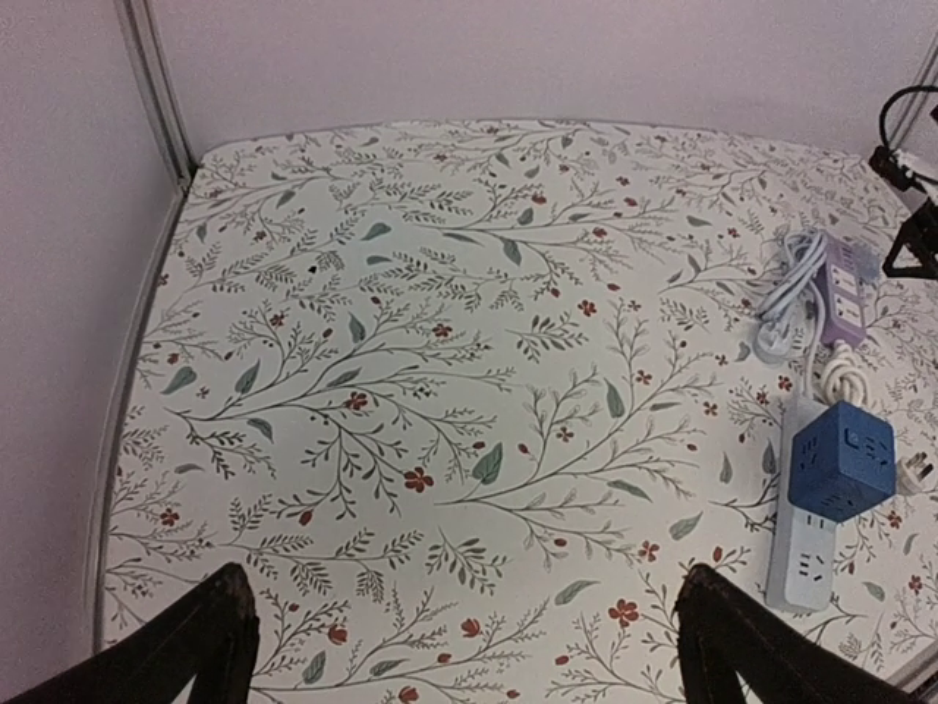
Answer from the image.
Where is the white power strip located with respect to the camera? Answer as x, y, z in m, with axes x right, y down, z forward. 0.241, 0.136, 0.278
